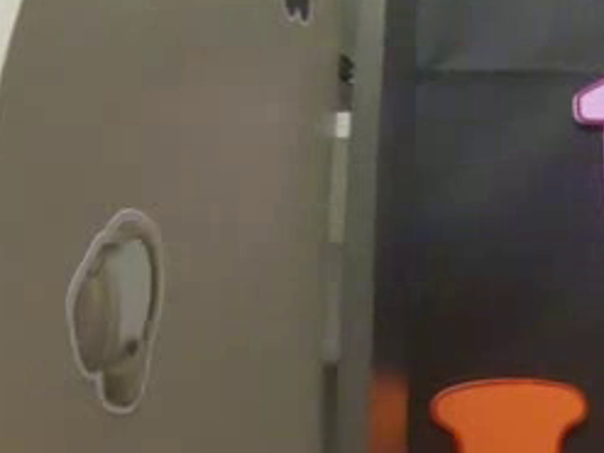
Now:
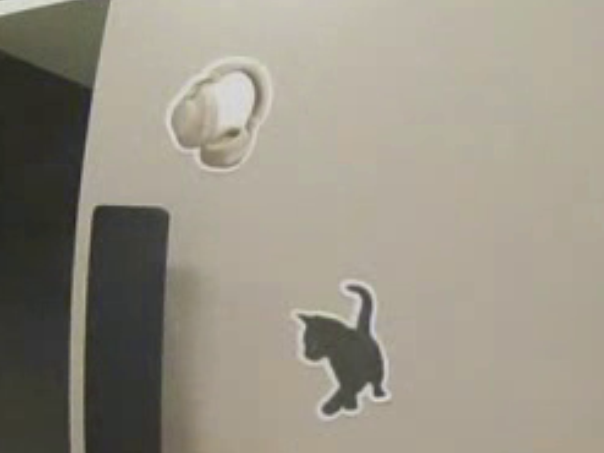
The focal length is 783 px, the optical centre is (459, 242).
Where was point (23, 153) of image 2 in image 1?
out of view
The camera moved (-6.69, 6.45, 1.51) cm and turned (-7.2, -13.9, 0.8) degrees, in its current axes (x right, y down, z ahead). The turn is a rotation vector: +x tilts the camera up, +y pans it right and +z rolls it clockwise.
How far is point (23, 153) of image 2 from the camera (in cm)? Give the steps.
Same point in image 1: out of view, so can't triangulate
Estimated depth ≈ 60.9 cm
